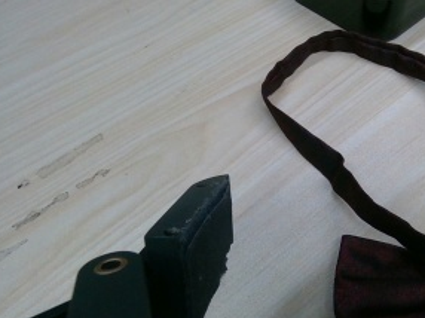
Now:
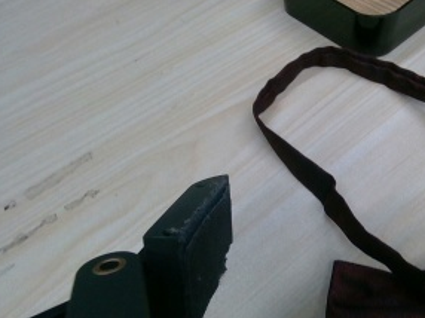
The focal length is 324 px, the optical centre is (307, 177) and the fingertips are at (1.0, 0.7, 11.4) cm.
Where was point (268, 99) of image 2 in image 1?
[276, 81]
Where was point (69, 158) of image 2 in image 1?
[80, 139]
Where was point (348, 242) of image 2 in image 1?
[357, 218]
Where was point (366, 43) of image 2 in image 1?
[374, 28]
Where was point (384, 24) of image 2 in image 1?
[392, 8]
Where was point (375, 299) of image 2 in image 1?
[383, 272]
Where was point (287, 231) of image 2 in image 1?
[295, 208]
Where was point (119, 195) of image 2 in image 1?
[129, 174]
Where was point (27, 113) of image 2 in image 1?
[40, 97]
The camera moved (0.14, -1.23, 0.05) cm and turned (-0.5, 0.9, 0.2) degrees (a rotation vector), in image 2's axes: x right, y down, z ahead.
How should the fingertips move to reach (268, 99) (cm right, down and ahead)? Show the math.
In image 1: (276, 81)
Lens distortion: small
Corrected for the turn = (276, 81) rotated by (0.5, -0.9, -0.2) degrees = (270, 78)
Shift in y = 78 − 99 = -21 px
Pixels from centre = 78 − 177 = -99 px
Depth = (focal length × move down − pixels from centre × move ahead) / shift = (324 × (-1.23) − (-99) × 0.05) / (-21) = (-398.52 − (-4.95)) / (-21) = -393.57 / (-21) = 18.7 cm
Right of the camera = (x − centre x) × depth / focal length = (268 − 307) × 18.7 / 324 = -2.3 cm
Down from the camera = (y − centre y) × depth / focal length = (99 − 177) × 18.7 / 324 = -4.5 cm
Offset = (right, down, depth) − fingertips = (-2.3, -4.5, 18.7) − (1.0, 0.7, 11.4) = (-3.3, -5.2, 7.3) cm
Is that point where the fingertips would close? no
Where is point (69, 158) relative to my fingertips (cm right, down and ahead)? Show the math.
In image 1: (80, 139)
Lens distortion: small
Corrected for the turn = (80, 139) rotated by (0.5, -0.9, -0.2) degrees = (72, 136)
Shift in y = 136 − 158 = -22 px
Pixels from centre = 136 − 177 = -41 px
Depth = (focal length × move down − pixels from centre × move ahead) / shift = (324 × (-1.23) − (-41) × 0.05) / (-22) = (-398.52 − (-2.05)) / (-22) = -396.47 / (-22) = 18.0 cm
Right of the camera ≈ -13.4 cm
Down from the camera ≈ -1.1 cm
Offset = (right, down, depth) − fingertips = (-13.4, -1.1, 18.0) − (1.0, 0.7, 11.4) = (-14.4, -1.8, 6.6) cm
Is that point where the fingertips would close? no
